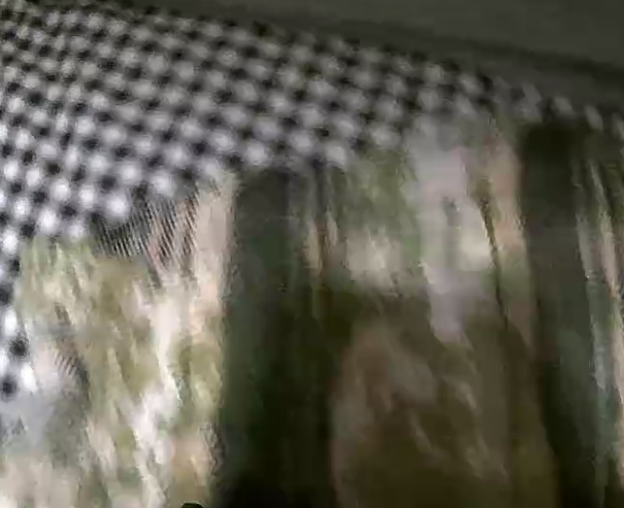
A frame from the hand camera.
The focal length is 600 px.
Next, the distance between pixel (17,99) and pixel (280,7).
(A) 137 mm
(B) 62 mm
A
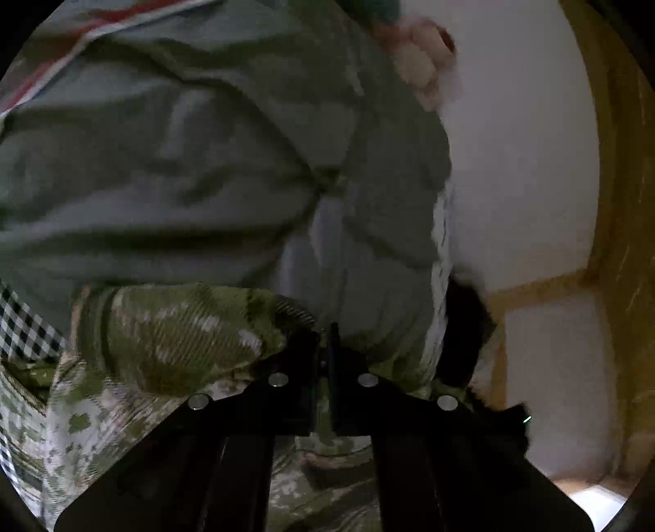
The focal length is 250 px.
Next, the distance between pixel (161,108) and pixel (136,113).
20 mm
